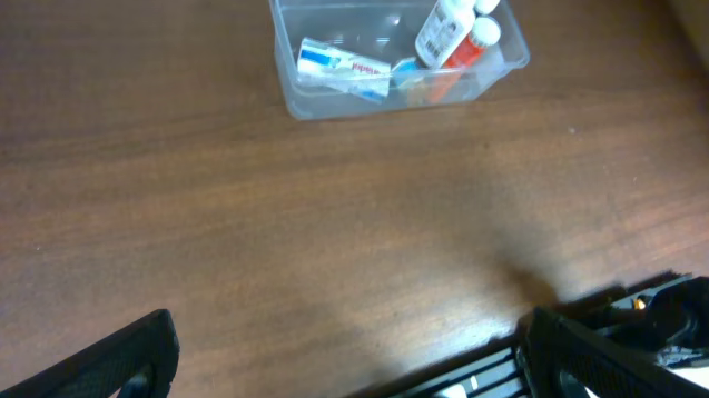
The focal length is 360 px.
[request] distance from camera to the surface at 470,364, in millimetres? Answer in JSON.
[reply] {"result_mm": 418}
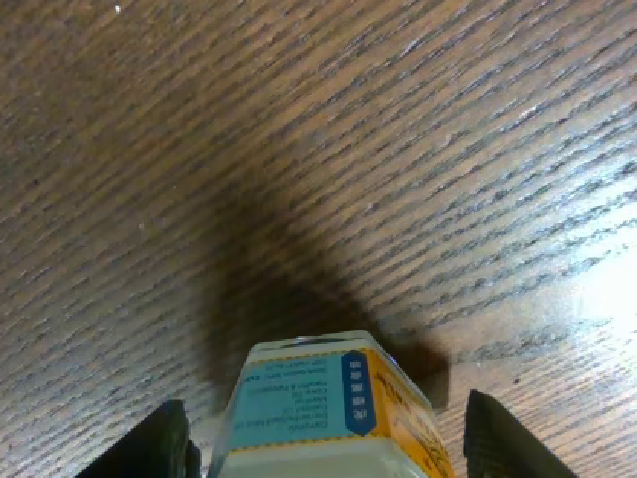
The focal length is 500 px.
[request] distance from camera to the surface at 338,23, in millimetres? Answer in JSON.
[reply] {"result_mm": 80}
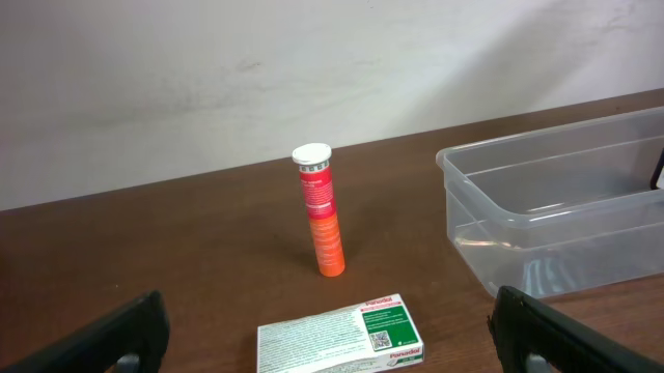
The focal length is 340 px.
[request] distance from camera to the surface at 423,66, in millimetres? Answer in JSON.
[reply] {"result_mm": 596}
